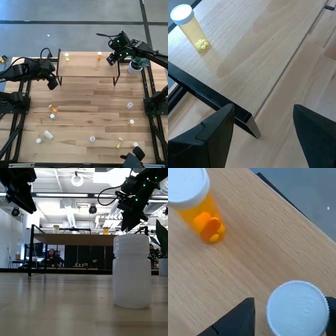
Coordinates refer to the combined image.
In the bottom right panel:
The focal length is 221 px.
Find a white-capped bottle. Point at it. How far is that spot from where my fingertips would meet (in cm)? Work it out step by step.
Where the fingertips would meet: at (292, 306), depth: about 10.9 cm
White-capped bottle: at (297, 312), depth: about 9.0 cm
Ahead = object depth - fingertip depth = 9.0 - 10.9 = -1.9 cm
Right of the fingertips: about 0.0 cm
Down from the fingertips: about 0.0 cm
Total distance = sqrt(ahead^2 + right^2 + down^2) = sqrt((-1.9)^2 + 0.0^2 + 0.0^2) = 1.9 cm
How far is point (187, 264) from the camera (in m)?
0.158
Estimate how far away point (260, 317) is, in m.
0.151
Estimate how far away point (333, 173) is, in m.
1.333
